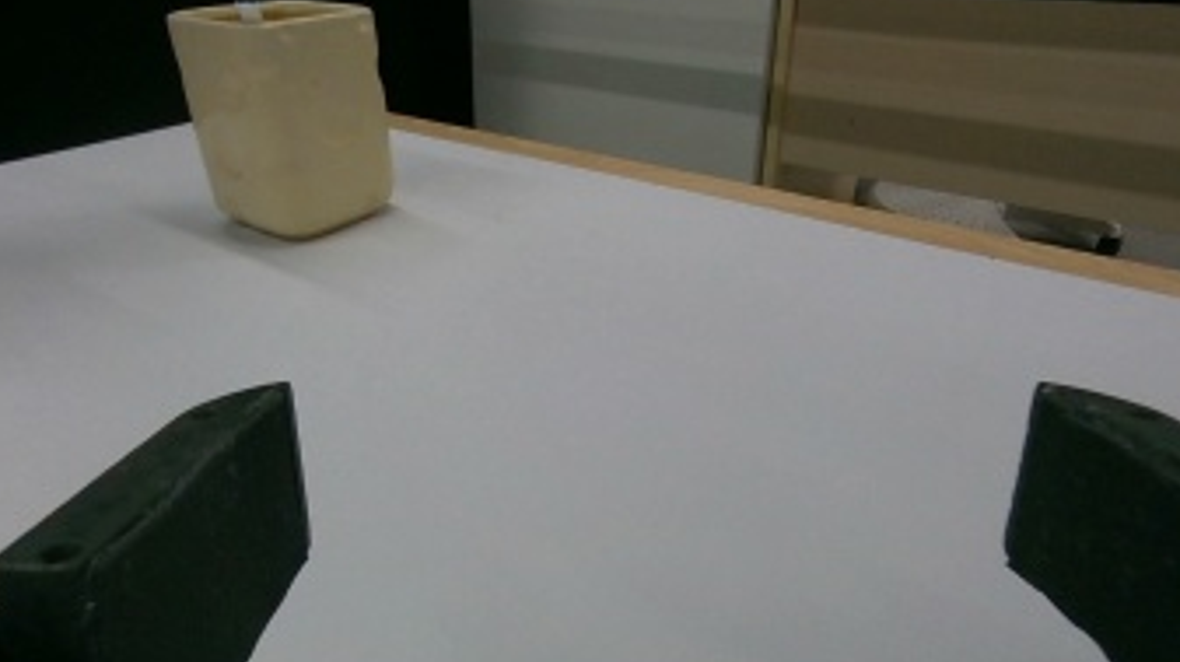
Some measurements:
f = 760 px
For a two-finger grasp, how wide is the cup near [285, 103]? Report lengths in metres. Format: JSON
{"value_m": 0.097}

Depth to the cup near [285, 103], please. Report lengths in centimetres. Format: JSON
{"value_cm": 36.7}

